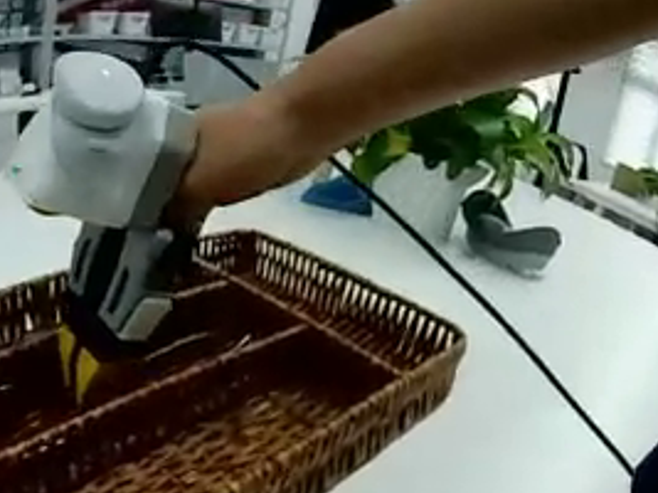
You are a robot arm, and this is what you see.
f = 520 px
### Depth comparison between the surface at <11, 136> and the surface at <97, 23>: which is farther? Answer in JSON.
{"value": "surface at <97, 23>"}

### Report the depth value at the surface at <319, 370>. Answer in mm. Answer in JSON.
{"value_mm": 353}

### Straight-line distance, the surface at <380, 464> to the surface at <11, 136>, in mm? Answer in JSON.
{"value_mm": 2634}

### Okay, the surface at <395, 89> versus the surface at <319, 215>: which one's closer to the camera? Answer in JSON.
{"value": "surface at <395, 89>"}

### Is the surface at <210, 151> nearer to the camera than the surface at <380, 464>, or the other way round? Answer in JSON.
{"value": "surface at <210, 151>"}

